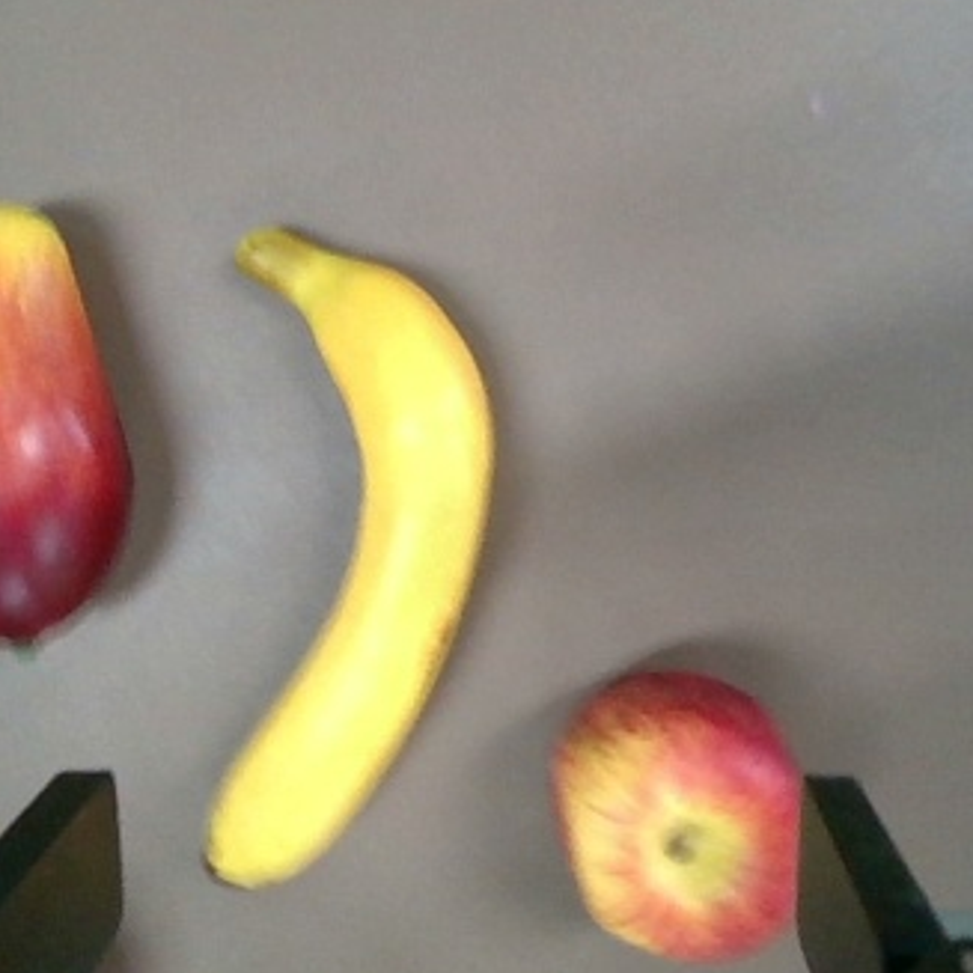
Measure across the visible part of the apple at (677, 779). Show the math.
True size ≈ 7.2 cm
Edges: (671, 955), (682, 673)
Apparent size = √((682 − 671)² + (955 − 673)²) = 282 px
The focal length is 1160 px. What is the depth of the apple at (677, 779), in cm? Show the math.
Distance from the camera = focal length × true size / apparent size = 1160 × 7.2 / 282 = 29.6 cm
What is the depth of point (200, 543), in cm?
35.4
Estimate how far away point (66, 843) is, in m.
0.134
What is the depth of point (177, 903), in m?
0.360
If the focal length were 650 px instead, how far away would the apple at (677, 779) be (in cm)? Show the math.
Distance from the camera = focal length × true size / apparent size = 650 × 7.2 / 282 = 16.6 cm
